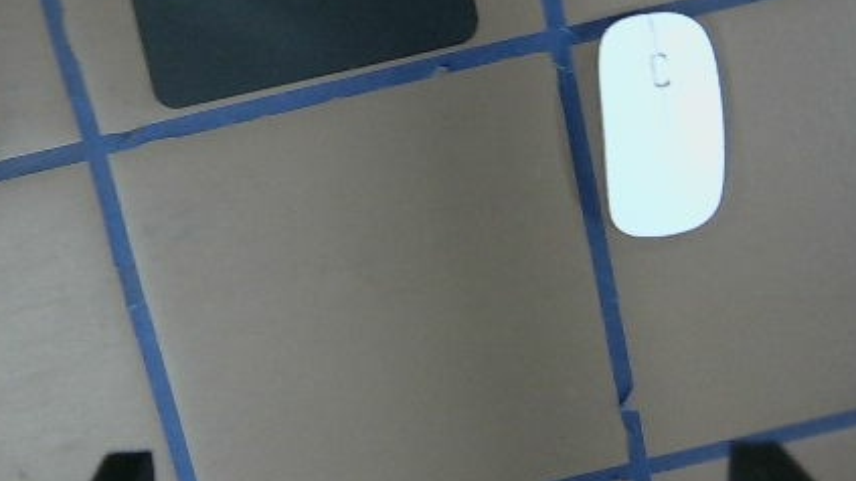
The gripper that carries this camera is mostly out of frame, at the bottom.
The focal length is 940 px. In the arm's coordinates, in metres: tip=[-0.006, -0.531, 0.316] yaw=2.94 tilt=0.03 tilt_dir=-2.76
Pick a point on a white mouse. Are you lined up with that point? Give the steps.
White mouse: pixel (660, 93)
Where the gripper would land: (377, 183)
Gap right in the image ≈ 0.138 m
Gap up in the image ≈ 0.045 m
Image right, in the arm's axes = (cos(yaw), sin(yaw)) = (cos(2.94), sin(2.94)) = (-0.980, 0.200)
Image up, in the arm's axes = (-sin(yaw), cos(yaw)) = (-0.200, -0.980)
Move = gap right × image right + gap up × image up = 0.138 × (-0.980, 0.200) + 0.045 × (-0.200, -0.980) = (-0.144, -0.016) m
New position = tip + move = (-0.006, -0.531) + (-0.144, -0.016) = (-0.150, -0.547) m
Distance to move = √((-0.144)² + (-0.016)²) = 0.145 m
Lined up (within 0.02 m)? 0.145 ≥ 0.02, so no
